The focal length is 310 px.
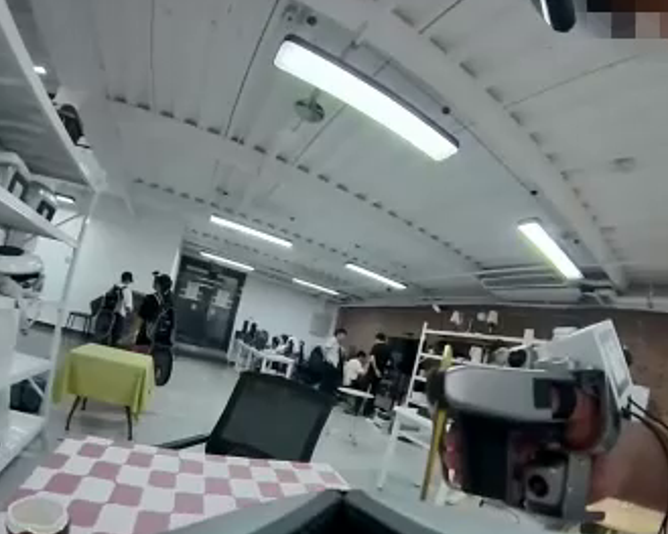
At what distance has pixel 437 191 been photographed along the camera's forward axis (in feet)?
10.204

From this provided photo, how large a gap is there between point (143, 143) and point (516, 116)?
143.93 inches

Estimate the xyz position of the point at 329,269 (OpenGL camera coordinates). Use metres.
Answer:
(-0.068, -0.028, -5.249)

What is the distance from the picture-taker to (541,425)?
0.166 meters

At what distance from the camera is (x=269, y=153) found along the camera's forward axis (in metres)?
3.132

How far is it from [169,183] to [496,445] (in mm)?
4997

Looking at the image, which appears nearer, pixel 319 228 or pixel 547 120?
pixel 547 120

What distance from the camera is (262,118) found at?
266.0 cm

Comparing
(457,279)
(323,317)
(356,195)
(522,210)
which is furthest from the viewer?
(323,317)

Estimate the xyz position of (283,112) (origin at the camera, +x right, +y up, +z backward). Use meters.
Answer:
(-0.413, 1.307, -2.542)

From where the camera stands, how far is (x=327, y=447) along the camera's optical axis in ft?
10.062

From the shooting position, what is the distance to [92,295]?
4.501 metres

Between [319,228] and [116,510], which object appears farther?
[319,228]

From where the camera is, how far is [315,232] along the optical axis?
4.919 metres

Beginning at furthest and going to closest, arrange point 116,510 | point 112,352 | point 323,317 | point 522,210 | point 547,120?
point 323,317, point 522,210, point 112,352, point 547,120, point 116,510

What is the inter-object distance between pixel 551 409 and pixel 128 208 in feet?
19.596

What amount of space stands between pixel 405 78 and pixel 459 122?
0.481 meters

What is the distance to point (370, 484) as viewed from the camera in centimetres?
234.1

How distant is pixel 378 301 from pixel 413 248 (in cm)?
120.8

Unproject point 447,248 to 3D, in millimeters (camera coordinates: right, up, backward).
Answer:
(1590, 294, -4249)

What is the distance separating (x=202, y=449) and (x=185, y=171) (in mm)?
3352

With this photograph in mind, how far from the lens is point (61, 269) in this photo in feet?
14.332

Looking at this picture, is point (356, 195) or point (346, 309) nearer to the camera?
point (356, 195)
